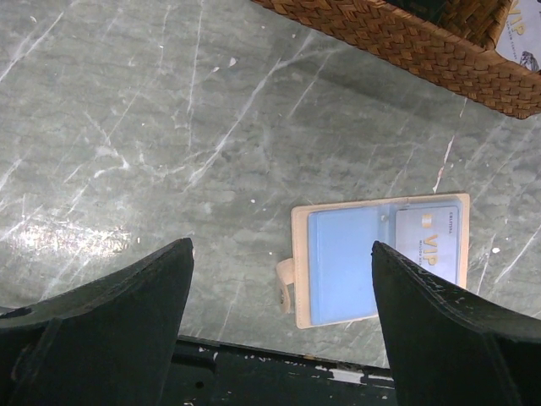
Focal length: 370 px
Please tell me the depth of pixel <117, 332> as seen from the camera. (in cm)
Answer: 8.9 cm
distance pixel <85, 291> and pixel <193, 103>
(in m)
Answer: 0.195 m
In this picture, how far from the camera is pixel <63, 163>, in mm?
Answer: 259 mm
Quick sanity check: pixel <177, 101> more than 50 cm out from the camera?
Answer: no
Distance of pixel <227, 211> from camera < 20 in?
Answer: yes
